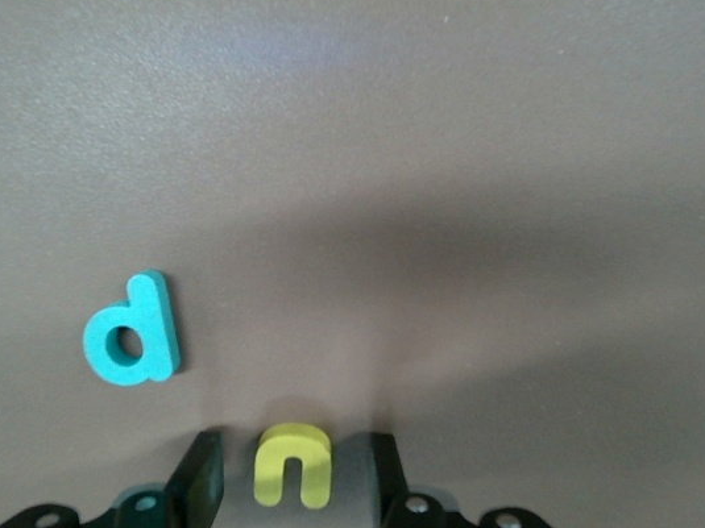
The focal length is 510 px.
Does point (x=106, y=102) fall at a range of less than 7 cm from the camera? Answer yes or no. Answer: no
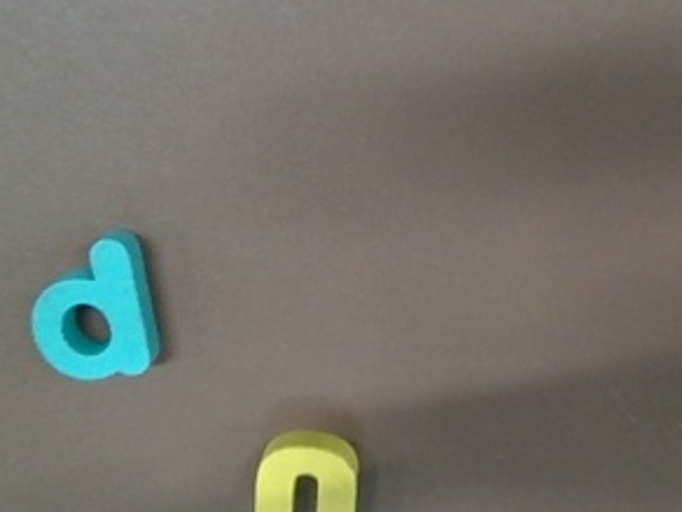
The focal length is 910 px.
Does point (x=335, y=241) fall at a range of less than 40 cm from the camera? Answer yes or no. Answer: yes
